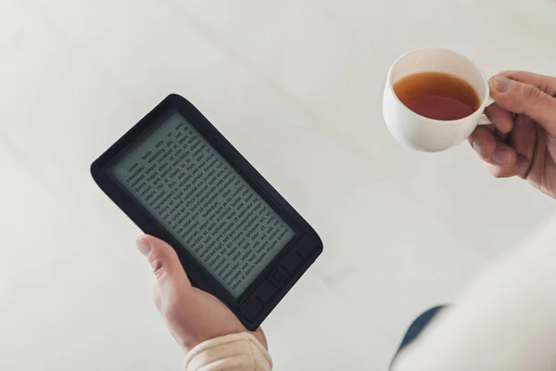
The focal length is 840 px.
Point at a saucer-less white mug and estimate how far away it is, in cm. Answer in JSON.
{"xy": [422, 124], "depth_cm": 65.4}
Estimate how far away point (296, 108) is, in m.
0.93
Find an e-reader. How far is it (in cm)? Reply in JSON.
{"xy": [209, 208], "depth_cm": 73.4}
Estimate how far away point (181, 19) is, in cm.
97.9
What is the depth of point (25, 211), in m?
0.90
